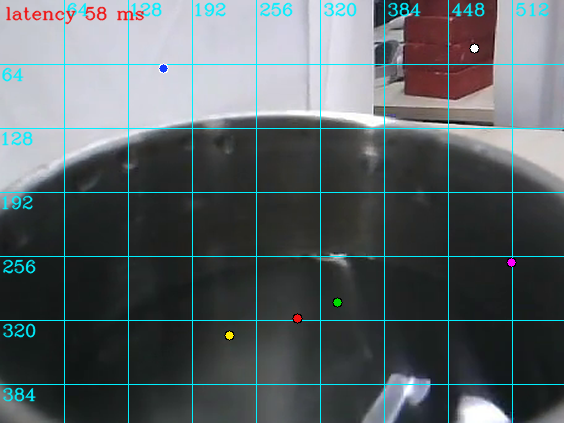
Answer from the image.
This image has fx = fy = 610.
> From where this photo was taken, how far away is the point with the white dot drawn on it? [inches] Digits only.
44.4
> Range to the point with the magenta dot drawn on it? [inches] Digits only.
4.4
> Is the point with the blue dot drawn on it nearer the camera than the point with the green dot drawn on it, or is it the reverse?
point with the green dot drawn on it
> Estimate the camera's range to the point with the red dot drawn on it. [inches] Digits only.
5.4
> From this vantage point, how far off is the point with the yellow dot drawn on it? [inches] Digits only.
5.3
